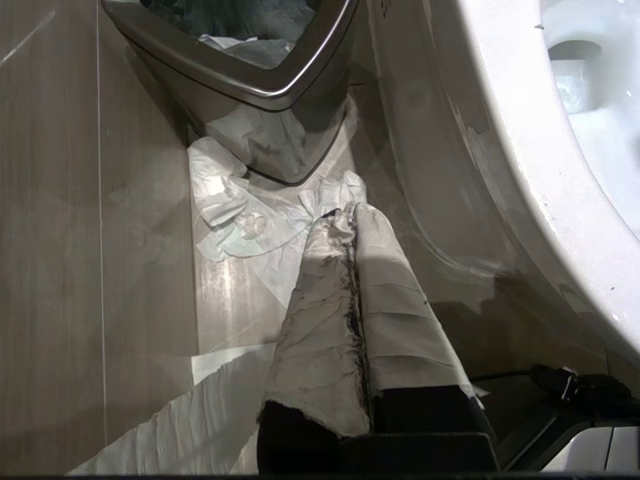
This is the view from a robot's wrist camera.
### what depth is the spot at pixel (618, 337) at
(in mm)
266

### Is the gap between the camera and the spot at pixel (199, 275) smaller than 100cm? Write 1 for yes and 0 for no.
1

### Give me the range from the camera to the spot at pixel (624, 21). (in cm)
44.9

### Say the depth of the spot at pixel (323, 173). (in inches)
27.5

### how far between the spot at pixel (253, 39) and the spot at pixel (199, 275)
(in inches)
13.8

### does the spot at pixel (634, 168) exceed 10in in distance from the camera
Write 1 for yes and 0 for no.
1

